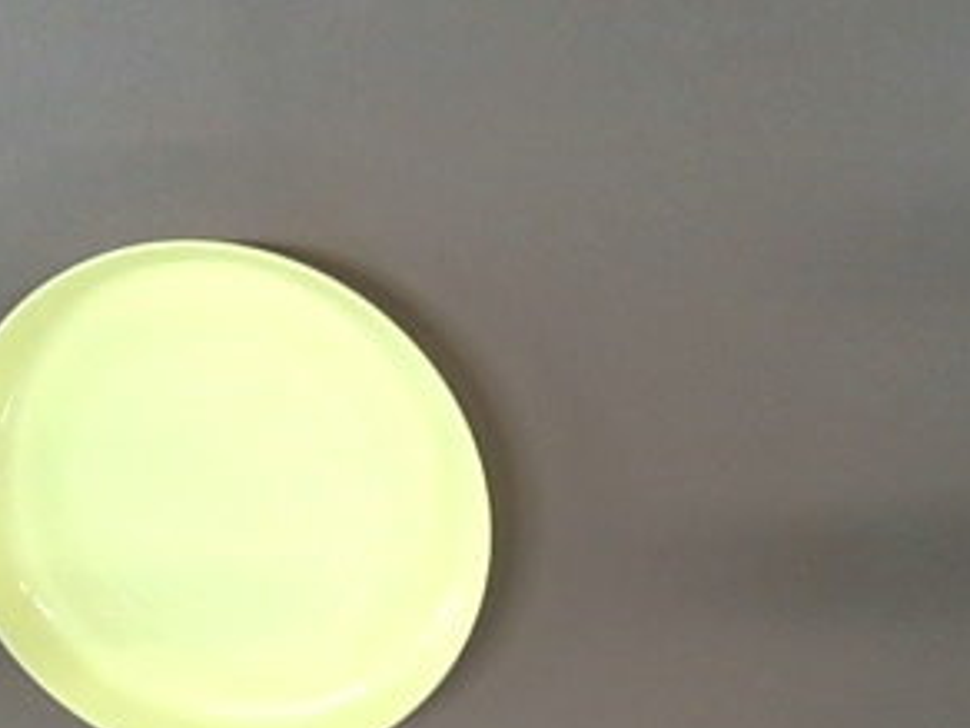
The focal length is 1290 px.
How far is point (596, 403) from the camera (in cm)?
40.5
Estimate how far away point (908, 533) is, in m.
0.404
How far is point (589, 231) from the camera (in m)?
0.386
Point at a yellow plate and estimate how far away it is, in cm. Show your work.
Pixel: (214, 473)
Edge pixels: (19, 305), (416, 703)
Span in the image = √((416 - 19)² + (703 - 305)²) = 562 px
Actual span ≈ 18.4 cm
Distance = focal length × actual span / span in the image = 1290 × 18.4 / 562 = 42.2 cm
